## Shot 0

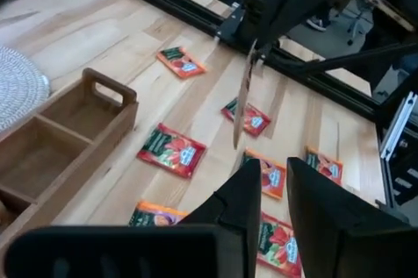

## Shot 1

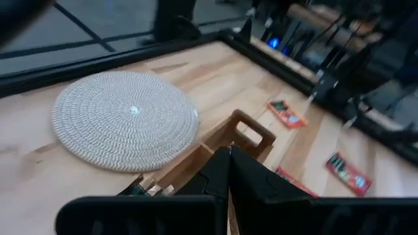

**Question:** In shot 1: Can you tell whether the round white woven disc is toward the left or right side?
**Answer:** left

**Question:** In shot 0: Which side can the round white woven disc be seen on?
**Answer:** left

